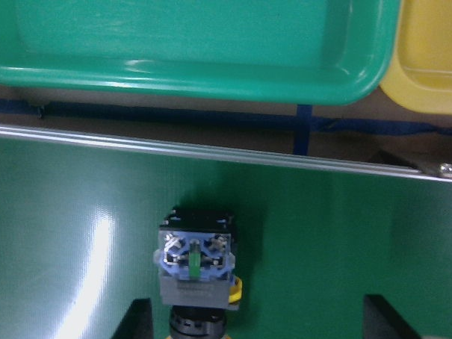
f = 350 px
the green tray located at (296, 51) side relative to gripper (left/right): Right
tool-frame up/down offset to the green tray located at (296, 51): Up: 5.1 inches
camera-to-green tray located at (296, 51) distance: 8.5 inches
